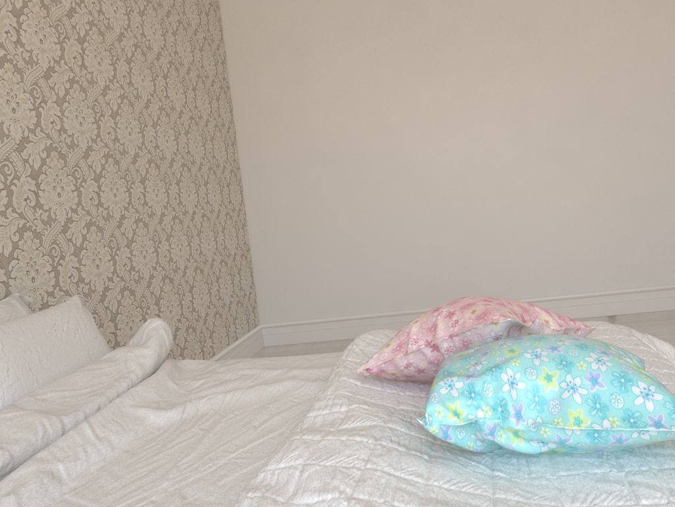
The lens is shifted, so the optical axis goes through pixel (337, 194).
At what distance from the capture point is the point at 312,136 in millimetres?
4050

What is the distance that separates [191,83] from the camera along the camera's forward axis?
3.49 meters

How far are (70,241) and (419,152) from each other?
7.80 ft

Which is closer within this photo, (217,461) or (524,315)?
(217,461)

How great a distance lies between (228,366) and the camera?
1.60m

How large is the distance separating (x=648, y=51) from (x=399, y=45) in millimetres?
1568

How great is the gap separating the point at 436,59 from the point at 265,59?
119cm

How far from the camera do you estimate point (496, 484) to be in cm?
75

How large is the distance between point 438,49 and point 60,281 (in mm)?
2774

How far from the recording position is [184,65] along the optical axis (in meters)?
3.43

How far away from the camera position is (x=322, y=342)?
3994mm

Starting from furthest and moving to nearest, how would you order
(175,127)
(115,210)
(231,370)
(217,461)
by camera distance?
1. (175,127)
2. (115,210)
3. (231,370)
4. (217,461)

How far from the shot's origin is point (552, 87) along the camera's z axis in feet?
12.3

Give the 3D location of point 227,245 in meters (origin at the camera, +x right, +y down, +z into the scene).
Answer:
(-0.70, 0.32, 3.72)

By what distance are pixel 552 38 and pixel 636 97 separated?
0.64m

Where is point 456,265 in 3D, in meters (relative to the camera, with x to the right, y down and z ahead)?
(0.79, 0.47, 3.87)

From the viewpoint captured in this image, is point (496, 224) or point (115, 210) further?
point (496, 224)

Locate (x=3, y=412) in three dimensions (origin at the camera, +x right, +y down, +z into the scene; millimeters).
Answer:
(-661, 430, 1152)

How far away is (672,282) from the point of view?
11.9ft

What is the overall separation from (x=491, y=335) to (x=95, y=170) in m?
1.91

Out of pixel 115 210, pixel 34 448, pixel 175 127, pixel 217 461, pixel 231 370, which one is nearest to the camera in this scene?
pixel 217 461

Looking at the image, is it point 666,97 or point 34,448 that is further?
point 666,97

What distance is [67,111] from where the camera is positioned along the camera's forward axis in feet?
7.44
